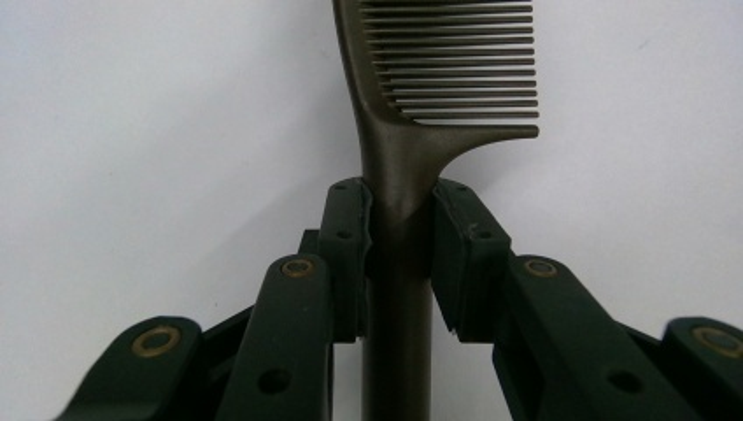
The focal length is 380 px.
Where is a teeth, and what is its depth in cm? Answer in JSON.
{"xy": [452, 51], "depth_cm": 9.3}
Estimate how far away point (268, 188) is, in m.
0.13
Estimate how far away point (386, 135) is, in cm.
9.2
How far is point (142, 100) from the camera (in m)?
0.13
